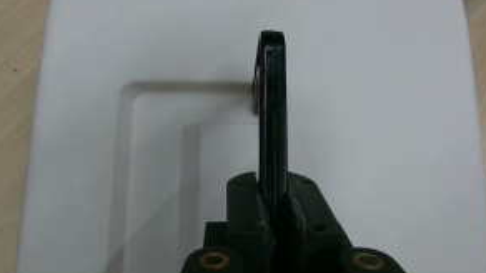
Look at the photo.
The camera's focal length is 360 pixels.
Estimate the physical length of the lid handle at (270, 104) from the picture. Use centimetres. Answer in a sentence.
Answer:
That's around 5 cm.
Tell me how far into the scene the lid handle at (270, 104) sits, measured from the camera. Use centimetres. Tell me briefly.
Answer:
About 10 cm from the camera.
